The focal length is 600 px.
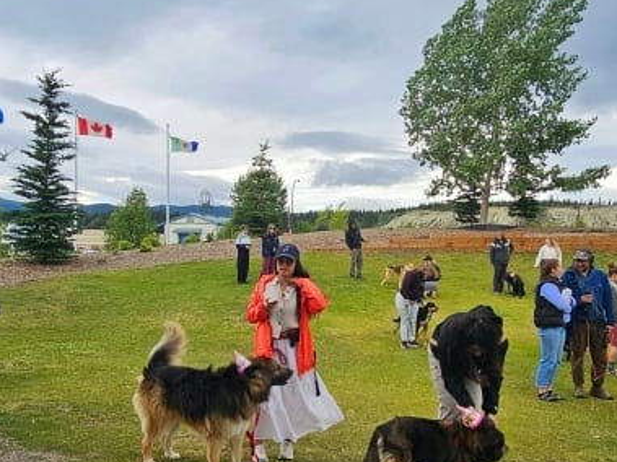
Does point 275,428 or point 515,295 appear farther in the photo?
point 515,295

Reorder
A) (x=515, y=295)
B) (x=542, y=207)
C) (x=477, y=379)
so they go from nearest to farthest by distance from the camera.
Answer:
(x=477, y=379) < (x=515, y=295) < (x=542, y=207)

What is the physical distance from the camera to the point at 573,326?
28.3ft

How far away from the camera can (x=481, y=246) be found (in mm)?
28560

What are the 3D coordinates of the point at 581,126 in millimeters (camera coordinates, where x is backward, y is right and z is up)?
(-32941, 15904, 6100)

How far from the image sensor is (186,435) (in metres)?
6.78

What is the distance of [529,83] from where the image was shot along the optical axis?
33306 millimetres

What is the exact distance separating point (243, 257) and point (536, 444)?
606 inches

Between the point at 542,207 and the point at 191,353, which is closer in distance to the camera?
the point at 191,353

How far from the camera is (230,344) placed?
13217 millimetres

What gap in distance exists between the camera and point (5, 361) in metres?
11.0

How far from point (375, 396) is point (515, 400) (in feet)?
6.67

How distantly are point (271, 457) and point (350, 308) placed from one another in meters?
11.9

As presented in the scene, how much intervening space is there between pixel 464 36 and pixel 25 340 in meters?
29.5

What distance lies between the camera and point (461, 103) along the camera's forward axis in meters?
34.0

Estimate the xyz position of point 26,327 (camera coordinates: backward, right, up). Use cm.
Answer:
(-1502, -637, -226)

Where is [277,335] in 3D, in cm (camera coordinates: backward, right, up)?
(-549, -25, -95)

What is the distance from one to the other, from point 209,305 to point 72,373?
755 centimetres

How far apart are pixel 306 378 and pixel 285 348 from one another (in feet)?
1.13

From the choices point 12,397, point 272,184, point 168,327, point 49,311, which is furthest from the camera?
point 272,184

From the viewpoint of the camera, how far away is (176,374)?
5.42 m

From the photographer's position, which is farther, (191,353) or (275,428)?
(191,353)

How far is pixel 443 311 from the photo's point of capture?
1755 cm
